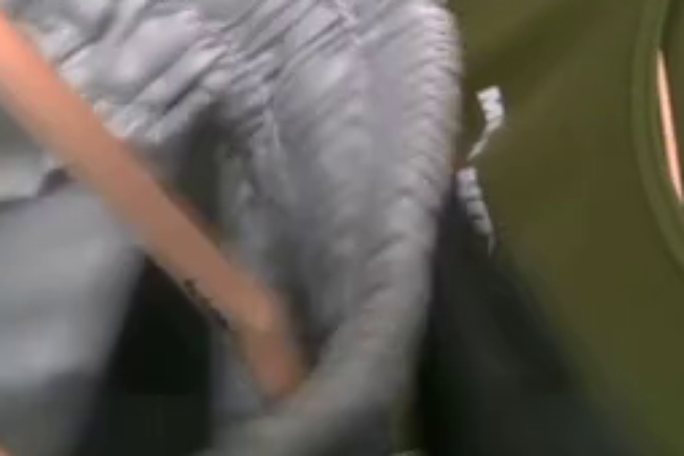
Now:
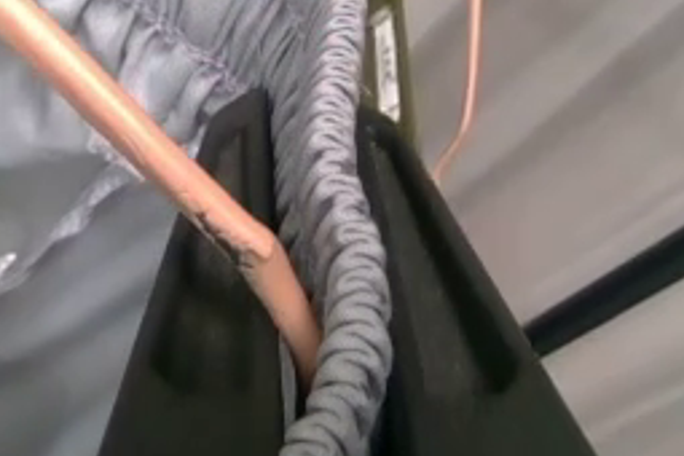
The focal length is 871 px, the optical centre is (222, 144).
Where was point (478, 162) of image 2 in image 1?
out of view
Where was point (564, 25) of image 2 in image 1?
out of view
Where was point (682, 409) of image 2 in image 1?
out of view
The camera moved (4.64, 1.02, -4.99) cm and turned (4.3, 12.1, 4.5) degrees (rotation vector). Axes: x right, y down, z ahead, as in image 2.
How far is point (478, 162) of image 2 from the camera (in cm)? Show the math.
Match in image 1: out of view, so can't triangulate
Depth ≈ 124.0 cm
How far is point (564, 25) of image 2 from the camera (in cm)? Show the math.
Match in image 1: out of view, so can't triangulate
Depth ≈ 108.3 cm
